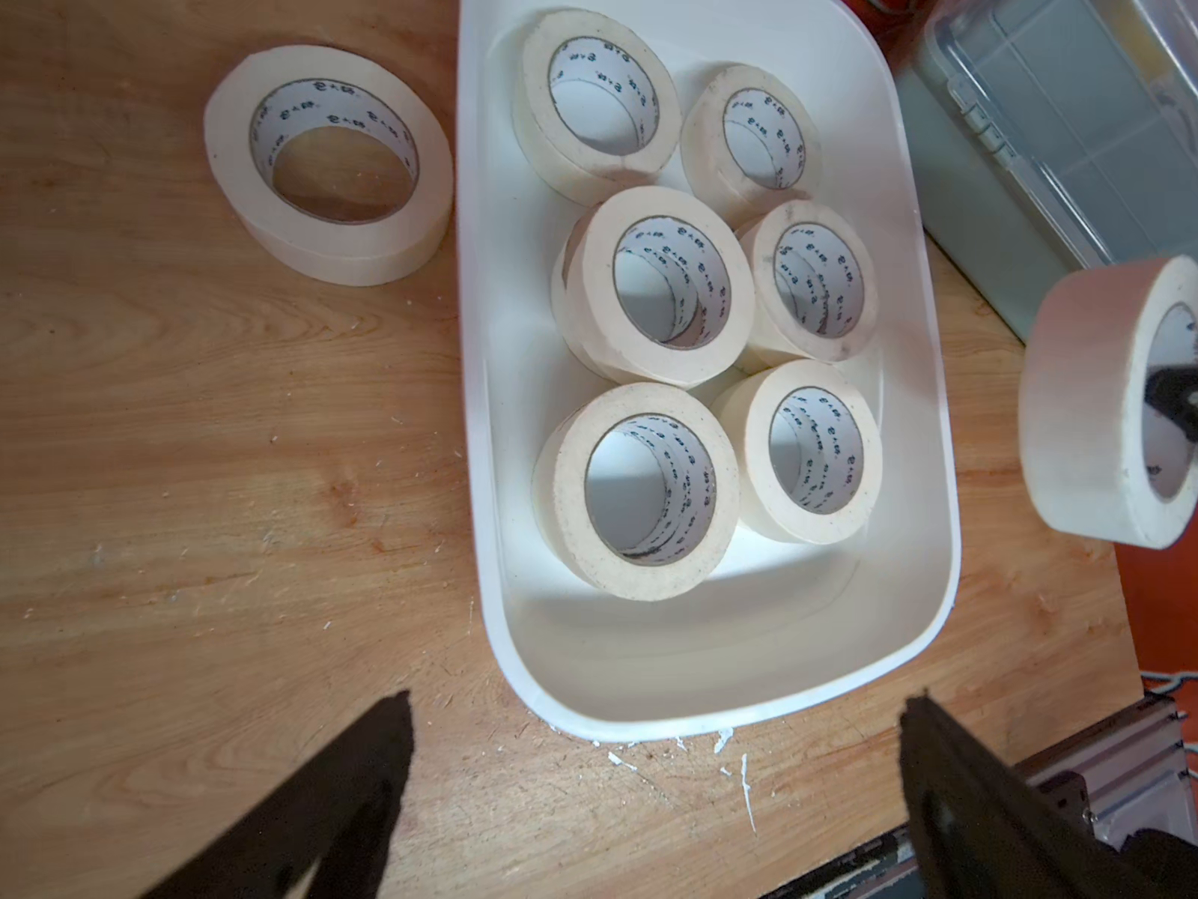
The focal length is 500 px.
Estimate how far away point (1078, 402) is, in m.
0.208
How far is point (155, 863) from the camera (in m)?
0.234
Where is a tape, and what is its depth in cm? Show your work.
Position in the image: (293, 88)
Edge pixels: (256, 238), (407, 87)
Apparent span = √((407 - 256)² + (238 - 87)²) = 214 px
True span ≈ 11.8 cm
Distance = focal length × true span / apparent span = 500 × 11.8 / 214 = 27.6 cm
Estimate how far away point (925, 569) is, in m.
0.361
